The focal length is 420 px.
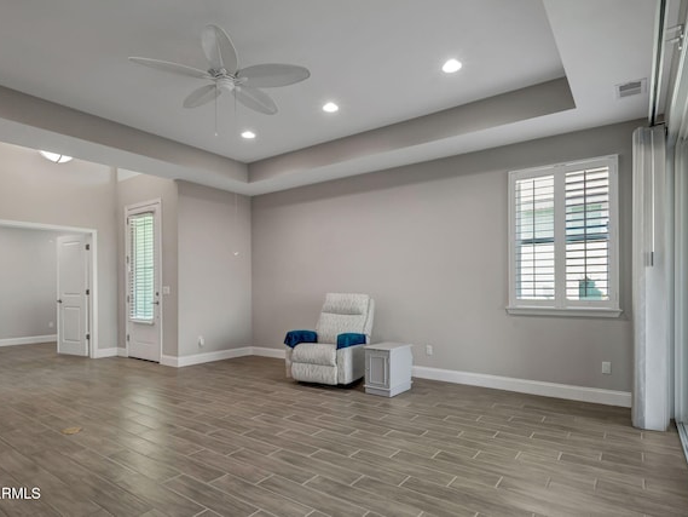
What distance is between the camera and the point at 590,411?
409 centimetres

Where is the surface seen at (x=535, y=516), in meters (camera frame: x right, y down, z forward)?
(1.03, 1.40, 2.30)

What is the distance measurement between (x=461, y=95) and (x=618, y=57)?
1.42m

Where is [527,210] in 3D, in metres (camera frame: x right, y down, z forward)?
(2.07, -0.55, 4.79)

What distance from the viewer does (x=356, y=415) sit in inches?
157

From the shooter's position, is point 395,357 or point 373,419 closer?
point 373,419

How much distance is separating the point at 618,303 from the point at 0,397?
664cm

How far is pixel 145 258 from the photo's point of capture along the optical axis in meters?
6.90

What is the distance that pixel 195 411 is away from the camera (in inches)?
162

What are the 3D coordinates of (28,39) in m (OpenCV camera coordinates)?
(-2.39, -1.66, 3.09)

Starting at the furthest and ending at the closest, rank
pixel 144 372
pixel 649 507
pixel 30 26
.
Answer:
pixel 144 372 → pixel 30 26 → pixel 649 507

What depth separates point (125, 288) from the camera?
718 cm

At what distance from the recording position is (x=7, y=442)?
3247mm

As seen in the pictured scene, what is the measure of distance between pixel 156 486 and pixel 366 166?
4.33 meters

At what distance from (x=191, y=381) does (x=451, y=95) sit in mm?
4553

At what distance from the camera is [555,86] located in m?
3.95

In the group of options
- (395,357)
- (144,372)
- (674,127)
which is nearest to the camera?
(674,127)

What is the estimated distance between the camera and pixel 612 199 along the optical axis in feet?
14.1

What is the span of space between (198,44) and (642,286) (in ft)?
13.7

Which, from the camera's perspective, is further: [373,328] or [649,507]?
[373,328]

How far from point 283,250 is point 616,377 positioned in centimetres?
485

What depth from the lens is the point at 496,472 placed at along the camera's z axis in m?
2.80

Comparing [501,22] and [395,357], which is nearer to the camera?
[501,22]
